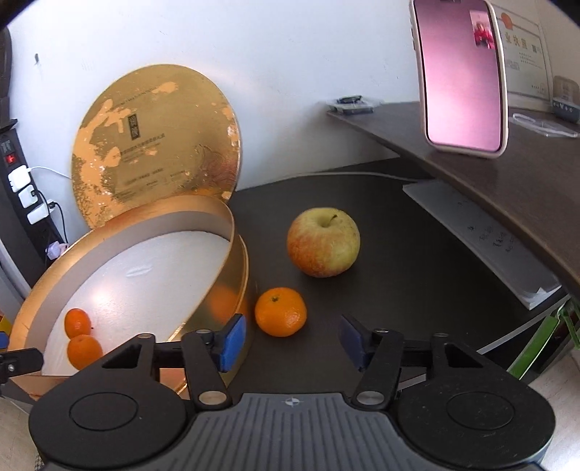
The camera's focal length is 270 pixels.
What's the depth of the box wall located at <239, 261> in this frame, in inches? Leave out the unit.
9.6
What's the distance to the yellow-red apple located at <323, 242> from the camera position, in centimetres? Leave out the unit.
25.5
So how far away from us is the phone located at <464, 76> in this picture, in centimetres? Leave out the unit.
15.6
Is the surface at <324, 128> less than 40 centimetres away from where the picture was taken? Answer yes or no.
No
